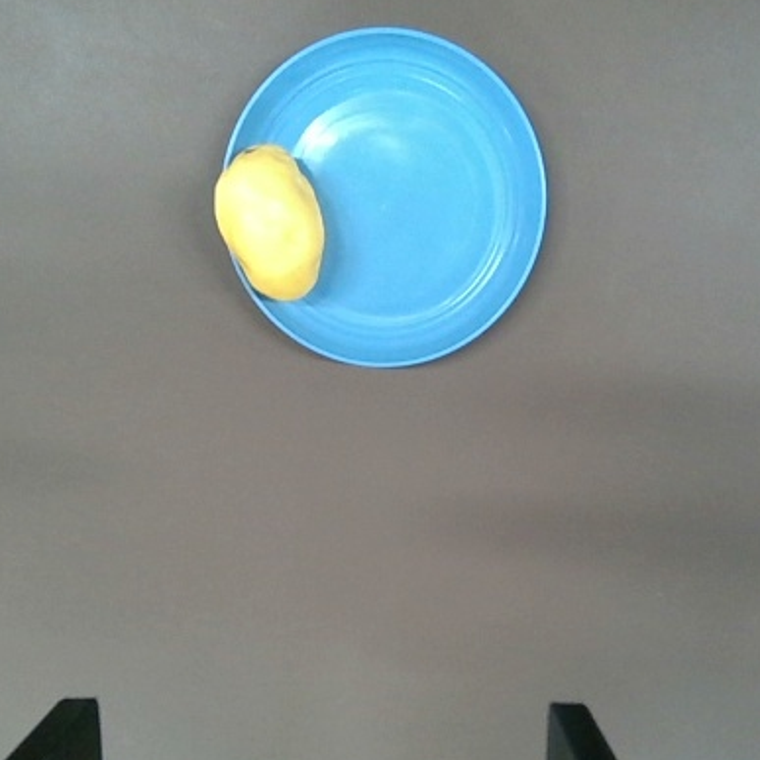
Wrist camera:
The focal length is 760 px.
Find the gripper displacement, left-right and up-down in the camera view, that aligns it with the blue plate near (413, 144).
1.3 inches right, 8.2 inches up
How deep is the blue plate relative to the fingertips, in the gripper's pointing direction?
~13.2 inches
